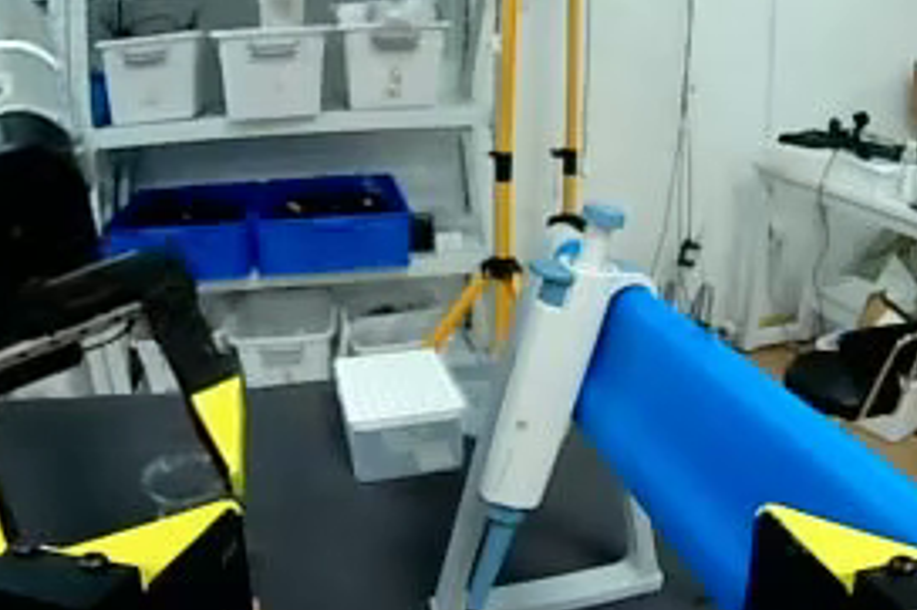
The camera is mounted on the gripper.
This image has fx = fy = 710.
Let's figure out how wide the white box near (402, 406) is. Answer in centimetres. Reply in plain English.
The white box near (402, 406) has a width of 10.3 cm.
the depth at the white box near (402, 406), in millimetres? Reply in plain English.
From where the picture was taken, the white box near (402, 406) is about 612 mm away.
